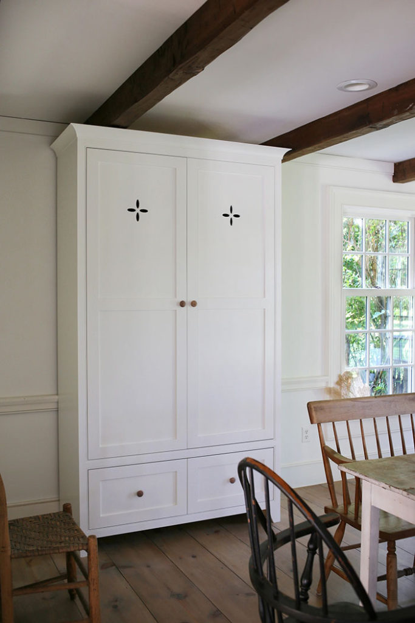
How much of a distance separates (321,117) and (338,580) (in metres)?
2.44

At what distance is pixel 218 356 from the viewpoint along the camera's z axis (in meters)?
3.33

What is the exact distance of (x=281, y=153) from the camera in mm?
3510

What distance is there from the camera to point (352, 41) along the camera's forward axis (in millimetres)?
2332

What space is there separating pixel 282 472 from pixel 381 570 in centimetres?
128

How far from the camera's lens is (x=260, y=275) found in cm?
345

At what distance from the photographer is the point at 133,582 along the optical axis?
275 cm

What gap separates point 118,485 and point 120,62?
2.07 m

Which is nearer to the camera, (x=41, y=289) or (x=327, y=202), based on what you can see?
(x=41, y=289)

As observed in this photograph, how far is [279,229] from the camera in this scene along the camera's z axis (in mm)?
3512

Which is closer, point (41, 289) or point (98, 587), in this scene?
point (98, 587)

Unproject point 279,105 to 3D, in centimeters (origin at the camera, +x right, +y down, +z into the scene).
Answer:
(38, -109, 312)

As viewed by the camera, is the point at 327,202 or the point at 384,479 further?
the point at 327,202

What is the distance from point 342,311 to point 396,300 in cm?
62

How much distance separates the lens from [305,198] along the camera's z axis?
4.13m

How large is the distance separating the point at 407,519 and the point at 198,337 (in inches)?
65.1

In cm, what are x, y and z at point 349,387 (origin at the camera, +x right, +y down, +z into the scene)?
(103, 55, 429)

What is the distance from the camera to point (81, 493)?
9.86ft

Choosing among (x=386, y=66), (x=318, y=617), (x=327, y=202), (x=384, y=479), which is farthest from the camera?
(x=327, y=202)

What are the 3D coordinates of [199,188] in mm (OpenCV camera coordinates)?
(-44, -686, 3270)

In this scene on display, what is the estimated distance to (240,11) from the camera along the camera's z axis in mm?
1774

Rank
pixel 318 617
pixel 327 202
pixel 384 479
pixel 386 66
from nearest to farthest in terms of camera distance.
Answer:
pixel 318 617, pixel 384 479, pixel 386 66, pixel 327 202

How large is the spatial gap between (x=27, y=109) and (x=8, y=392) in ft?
5.14
